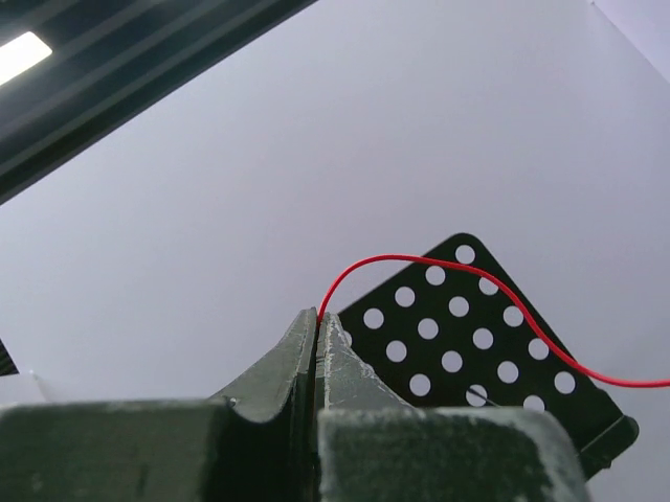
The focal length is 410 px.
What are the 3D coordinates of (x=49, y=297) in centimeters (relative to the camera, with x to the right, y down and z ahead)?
(-48.0, 7.1, 66.3)

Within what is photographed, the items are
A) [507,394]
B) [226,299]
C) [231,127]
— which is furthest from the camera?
[231,127]

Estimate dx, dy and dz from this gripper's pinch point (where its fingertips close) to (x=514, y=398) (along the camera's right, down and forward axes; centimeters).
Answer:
(19.1, 12.9, 28.1)

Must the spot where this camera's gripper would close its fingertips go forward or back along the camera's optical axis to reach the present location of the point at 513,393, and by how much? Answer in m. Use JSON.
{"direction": "forward", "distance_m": 0.283}

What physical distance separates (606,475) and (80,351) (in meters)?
0.855

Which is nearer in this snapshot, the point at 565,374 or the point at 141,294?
the point at 565,374

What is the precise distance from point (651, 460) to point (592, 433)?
0.336m

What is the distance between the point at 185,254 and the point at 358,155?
33.4cm

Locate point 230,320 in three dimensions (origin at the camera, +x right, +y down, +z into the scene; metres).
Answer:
(-0.179, 0.107, 0.657)

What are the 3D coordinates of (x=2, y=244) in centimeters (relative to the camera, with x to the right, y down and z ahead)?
(-56.8, -1.7, 67.5)

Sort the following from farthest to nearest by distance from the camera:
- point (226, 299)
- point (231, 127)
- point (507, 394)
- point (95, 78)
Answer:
point (95, 78), point (231, 127), point (226, 299), point (507, 394)

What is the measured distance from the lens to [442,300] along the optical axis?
45.9 cm

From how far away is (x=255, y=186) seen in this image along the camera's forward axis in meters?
0.688

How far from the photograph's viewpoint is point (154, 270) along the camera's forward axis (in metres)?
0.667

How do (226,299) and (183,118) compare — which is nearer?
(226,299)

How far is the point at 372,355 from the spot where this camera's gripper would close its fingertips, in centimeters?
31.2

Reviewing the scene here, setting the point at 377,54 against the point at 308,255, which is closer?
the point at 308,255

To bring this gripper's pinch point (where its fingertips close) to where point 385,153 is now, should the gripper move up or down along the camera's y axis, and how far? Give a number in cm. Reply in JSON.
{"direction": "up", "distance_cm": 19.8}

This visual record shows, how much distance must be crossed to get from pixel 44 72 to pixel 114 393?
132.0cm

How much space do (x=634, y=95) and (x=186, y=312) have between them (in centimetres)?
86.8

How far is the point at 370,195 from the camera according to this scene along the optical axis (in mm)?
688

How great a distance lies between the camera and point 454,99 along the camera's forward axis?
71.9 centimetres

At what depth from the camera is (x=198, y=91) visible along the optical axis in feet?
2.358

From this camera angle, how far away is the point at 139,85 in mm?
1689

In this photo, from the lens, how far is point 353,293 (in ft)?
2.141

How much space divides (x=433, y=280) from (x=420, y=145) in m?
0.325

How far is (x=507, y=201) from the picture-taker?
69.1 cm
